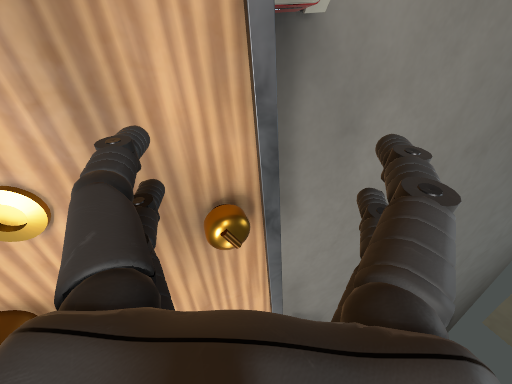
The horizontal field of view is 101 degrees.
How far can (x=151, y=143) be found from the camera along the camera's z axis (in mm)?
247

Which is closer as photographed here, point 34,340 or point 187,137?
point 34,340

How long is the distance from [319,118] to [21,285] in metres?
1.35

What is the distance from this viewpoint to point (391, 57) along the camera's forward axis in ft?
4.09

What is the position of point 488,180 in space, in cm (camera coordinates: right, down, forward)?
(270.3, -13.4, 246.5)

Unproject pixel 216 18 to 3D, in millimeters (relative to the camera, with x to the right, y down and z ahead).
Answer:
(-39, -172, 211)

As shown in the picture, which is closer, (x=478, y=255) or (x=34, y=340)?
(x=34, y=340)

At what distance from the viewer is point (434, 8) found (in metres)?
1.19

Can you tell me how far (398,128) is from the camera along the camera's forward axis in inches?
61.15

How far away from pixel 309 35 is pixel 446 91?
1.22m

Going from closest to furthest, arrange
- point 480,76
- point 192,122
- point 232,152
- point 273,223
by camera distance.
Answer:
point 192,122 → point 232,152 → point 273,223 → point 480,76

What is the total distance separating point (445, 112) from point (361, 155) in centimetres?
77.5

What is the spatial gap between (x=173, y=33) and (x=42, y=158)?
0.605 feet

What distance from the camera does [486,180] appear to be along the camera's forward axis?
2.45 metres

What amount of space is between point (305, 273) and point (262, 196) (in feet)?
6.59

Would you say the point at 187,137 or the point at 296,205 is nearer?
the point at 187,137

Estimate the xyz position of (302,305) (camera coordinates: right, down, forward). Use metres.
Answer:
(0.533, 1.301, 2.431)

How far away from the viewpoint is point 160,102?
230 millimetres

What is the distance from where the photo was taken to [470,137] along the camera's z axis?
6.291 feet

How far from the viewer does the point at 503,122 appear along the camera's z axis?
6.490 feet

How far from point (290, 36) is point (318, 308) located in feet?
9.10

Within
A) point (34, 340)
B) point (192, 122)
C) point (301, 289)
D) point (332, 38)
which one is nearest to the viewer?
point (34, 340)

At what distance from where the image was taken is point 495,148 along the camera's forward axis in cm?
216.2
